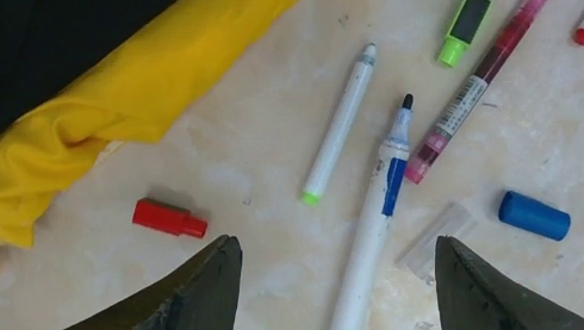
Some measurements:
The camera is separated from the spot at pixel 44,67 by 22.7 cm.
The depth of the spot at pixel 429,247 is 25.2 cm.
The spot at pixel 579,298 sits 24.8 cm from the camera.
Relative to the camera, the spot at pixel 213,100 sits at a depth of 25.8 cm.
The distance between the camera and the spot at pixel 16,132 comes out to 23.2 cm.
